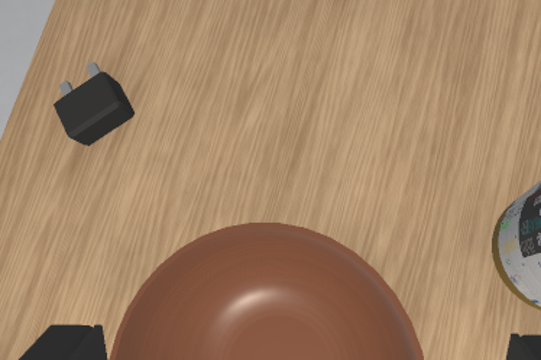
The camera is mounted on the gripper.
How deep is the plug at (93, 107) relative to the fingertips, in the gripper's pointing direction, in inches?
about 7.0 inches
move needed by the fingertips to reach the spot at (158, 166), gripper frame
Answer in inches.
left: 3.7 inches; up: 0.2 inches; forward: 6.8 inches
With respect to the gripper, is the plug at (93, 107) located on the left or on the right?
left
